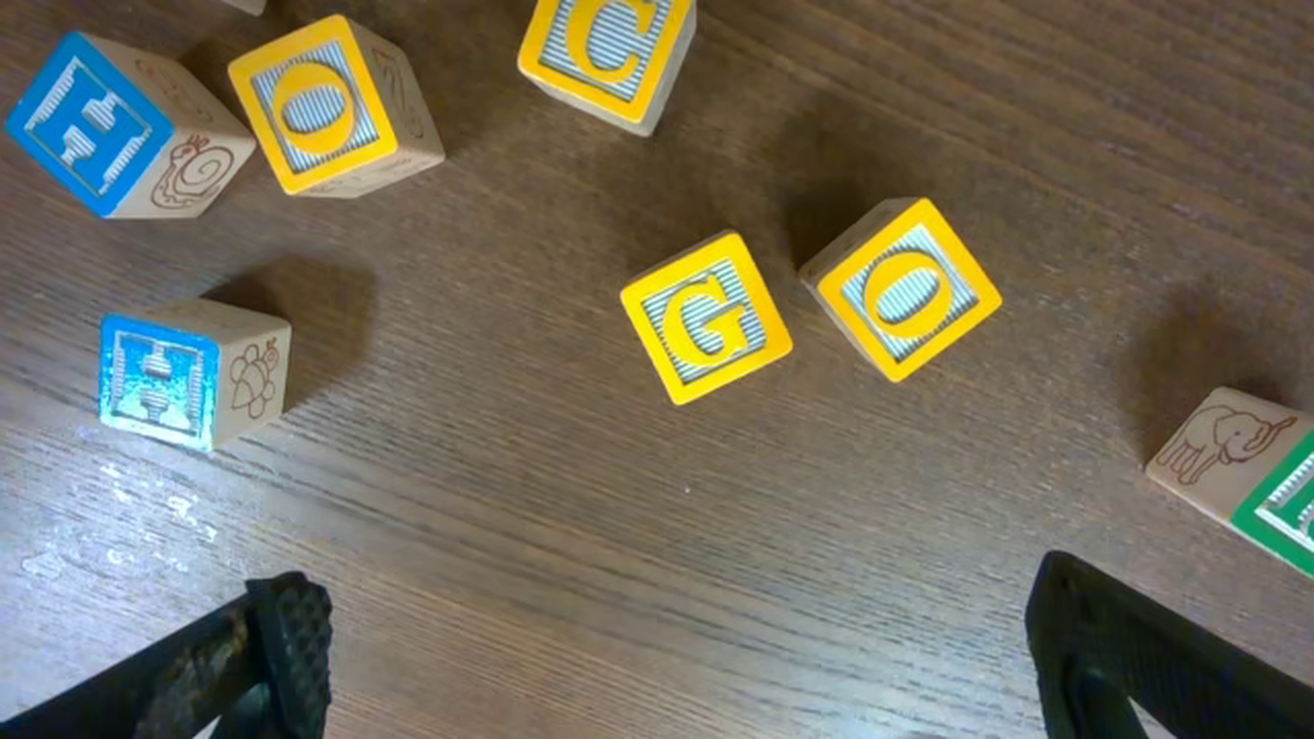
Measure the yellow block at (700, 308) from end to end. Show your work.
Actual size ~ 3.1 cm
Edge pixels: (676, 258), (736, 379)
Size in the image = sqrt((736 - 676)**2 + (379 - 258)**2) = 135 px
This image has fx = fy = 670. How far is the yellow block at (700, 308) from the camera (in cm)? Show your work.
Distance from the camera = focal length * actual size / size in the image = 670 * 3.1 / 135 = 15.4 cm
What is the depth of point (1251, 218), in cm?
16.9
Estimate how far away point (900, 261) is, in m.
0.146
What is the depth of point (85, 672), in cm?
22.3
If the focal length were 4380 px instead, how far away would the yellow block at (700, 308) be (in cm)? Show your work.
Distance from the camera = focal length * actual size / size in the image = 4380 * 3.1 / 135 = 100.6 cm
